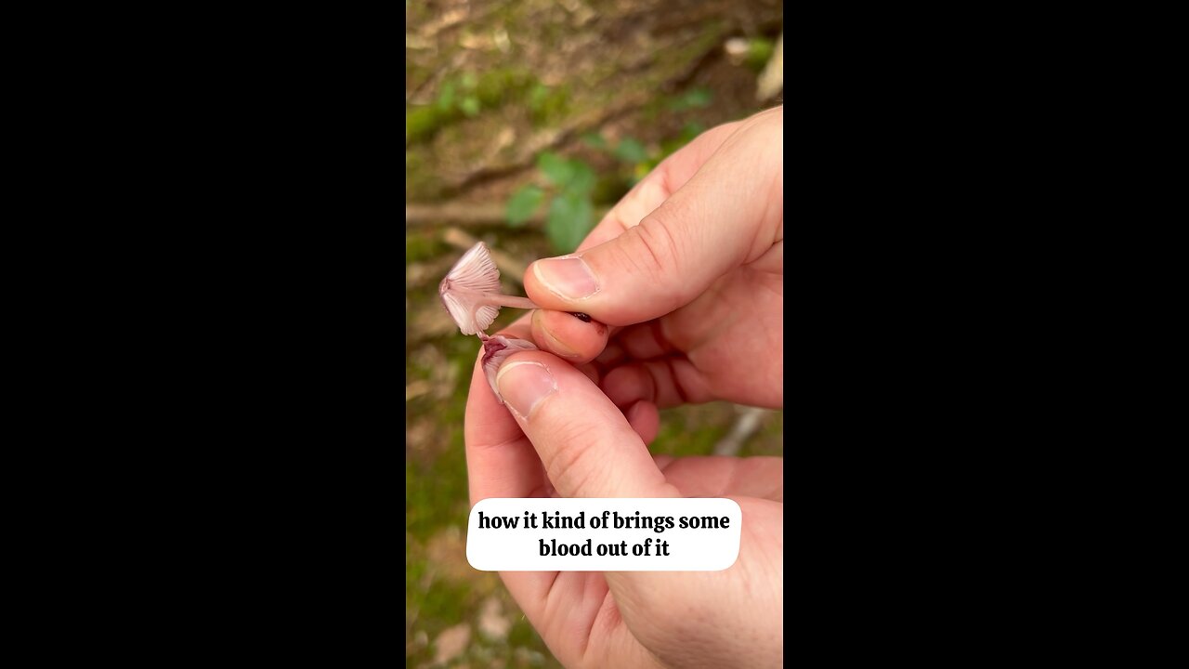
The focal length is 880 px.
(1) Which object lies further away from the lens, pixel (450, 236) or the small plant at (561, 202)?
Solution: pixel (450, 236)
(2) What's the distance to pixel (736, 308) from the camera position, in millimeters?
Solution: 479 mm
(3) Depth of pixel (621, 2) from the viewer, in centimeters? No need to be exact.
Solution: 66 cm
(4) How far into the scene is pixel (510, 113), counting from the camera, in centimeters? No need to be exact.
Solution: 65 cm
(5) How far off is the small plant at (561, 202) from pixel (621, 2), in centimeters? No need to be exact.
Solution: 20 cm
